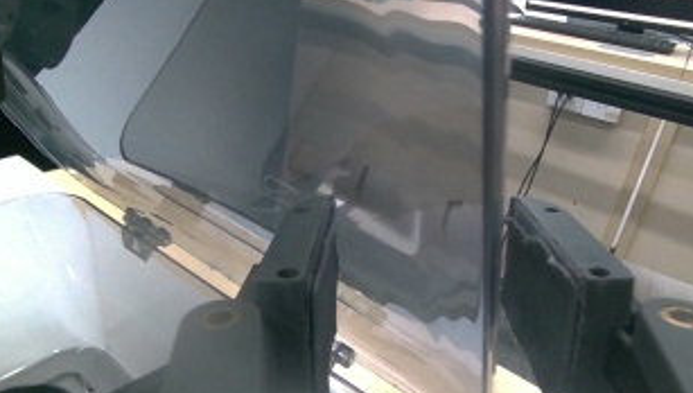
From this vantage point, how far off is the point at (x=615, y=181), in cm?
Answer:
That's 116.6 cm.
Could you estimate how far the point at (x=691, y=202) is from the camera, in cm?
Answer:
108.8 cm from the camera.
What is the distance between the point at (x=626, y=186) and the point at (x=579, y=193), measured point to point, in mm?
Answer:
My estimate is 113 mm.
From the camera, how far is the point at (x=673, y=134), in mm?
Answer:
1064 mm.
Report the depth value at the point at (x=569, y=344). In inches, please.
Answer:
Maybe 2.8 in.
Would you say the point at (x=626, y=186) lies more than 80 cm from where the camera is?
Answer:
yes
